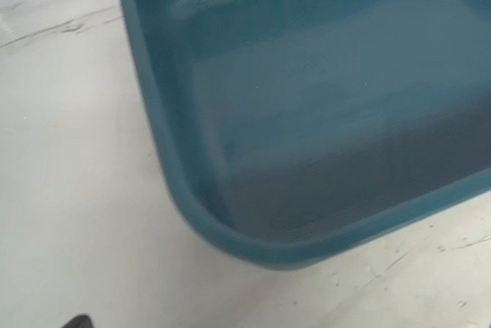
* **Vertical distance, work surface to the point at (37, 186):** 0 cm
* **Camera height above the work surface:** 21 cm
